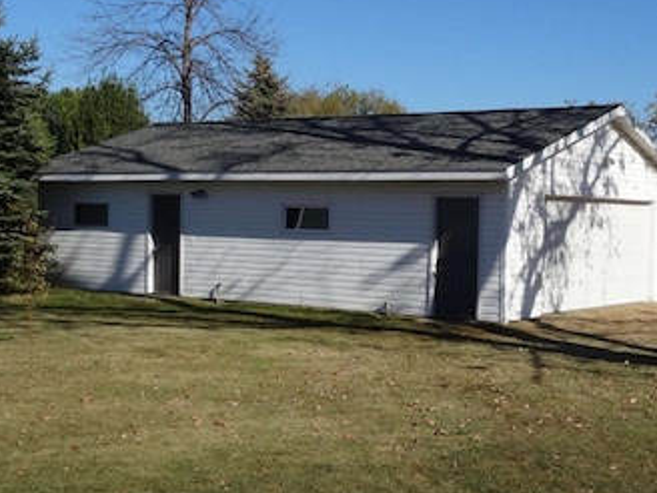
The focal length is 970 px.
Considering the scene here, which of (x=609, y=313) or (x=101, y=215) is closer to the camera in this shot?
(x=609, y=313)

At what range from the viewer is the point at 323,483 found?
21.2ft

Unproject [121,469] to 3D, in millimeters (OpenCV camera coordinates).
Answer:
(-1399, 1523, 6868)

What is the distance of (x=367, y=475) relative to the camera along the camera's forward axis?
667cm

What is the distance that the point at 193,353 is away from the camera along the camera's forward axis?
484 inches

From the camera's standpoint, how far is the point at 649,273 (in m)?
19.9

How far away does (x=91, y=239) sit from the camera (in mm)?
21405

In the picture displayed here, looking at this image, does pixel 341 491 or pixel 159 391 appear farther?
pixel 159 391

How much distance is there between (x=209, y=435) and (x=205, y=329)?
692cm

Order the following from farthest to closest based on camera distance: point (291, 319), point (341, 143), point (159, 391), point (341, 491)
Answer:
point (341, 143) → point (291, 319) → point (159, 391) → point (341, 491)

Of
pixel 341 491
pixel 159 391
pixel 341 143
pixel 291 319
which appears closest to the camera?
pixel 341 491

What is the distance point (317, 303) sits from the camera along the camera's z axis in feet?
58.6

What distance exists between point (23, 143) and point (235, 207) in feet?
13.7

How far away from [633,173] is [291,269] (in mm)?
7107

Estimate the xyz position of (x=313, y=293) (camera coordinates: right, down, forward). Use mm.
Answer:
(-260, 860, 17930)

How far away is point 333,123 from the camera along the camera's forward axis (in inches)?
856

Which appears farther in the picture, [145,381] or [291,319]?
[291,319]

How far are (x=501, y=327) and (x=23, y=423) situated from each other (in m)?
8.63

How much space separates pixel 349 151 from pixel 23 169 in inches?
246

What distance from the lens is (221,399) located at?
936 centimetres

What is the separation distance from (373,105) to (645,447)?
172ft

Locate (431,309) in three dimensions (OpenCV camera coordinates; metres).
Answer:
(1.76, 1.08, 16.47)

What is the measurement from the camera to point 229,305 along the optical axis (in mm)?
18266
